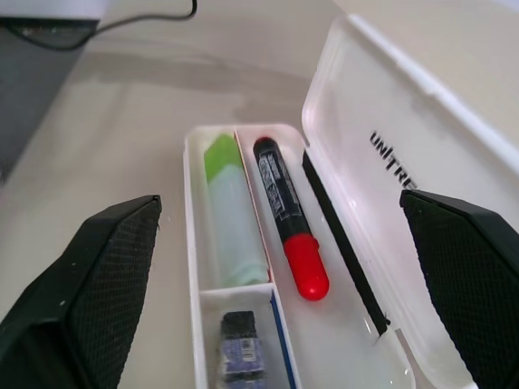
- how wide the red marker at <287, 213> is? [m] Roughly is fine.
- 0.02 m
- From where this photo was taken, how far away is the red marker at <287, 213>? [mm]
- 209 mm
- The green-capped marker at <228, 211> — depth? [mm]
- 209 mm
